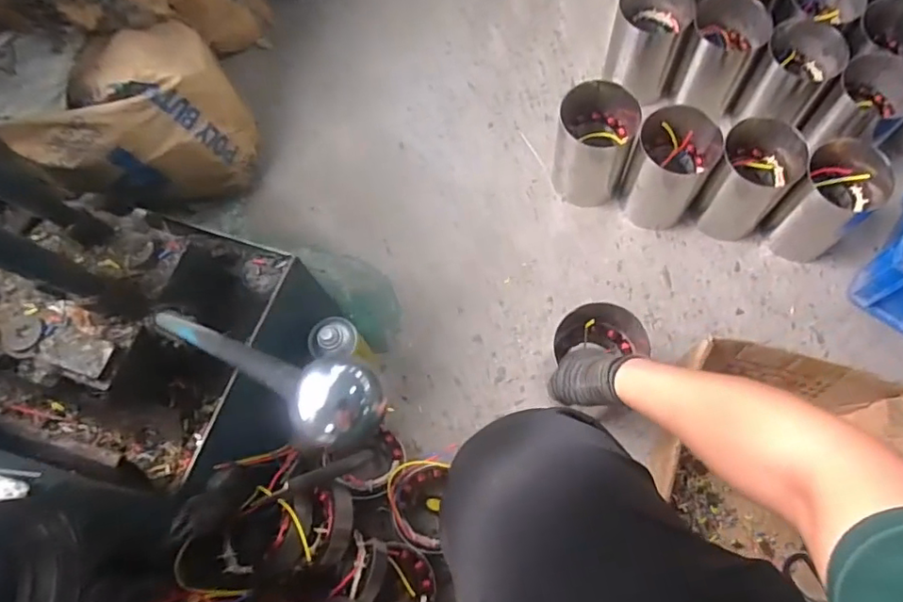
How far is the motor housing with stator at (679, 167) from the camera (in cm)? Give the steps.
Opposite edges: (690, 106), (649, 230)
Real size ~ 20.9 cm
Size in the image = sqrt((690 - 649)**2 + (230 - 106)**2) = 131 px
Focal length ~ 550 px
Depth = focal length * real size / size in the image = 550 * 20.9 / 131 = 87.7 cm
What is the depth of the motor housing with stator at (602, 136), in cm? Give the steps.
Opposite edges: (603, 79), (588, 207)
Real size ~ 21.0 cm
Size in the image = sqrt((603 - 588)**2 + (207 - 79)**2) = 129 px
Depth = focal length * real size / size in the image = 550 * 21.0 / 129 = 89.5 cm
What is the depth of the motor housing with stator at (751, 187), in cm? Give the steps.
Opposite edges: (779, 120), (725, 241)
Real size ~ 21.2 cm
Size in the image = sqrt((779 - 725)**2 + (241 - 120)**2) = 133 px
Depth = focal length * real size / size in the image = 550 * 21.2 / 133 = 87.7 cm
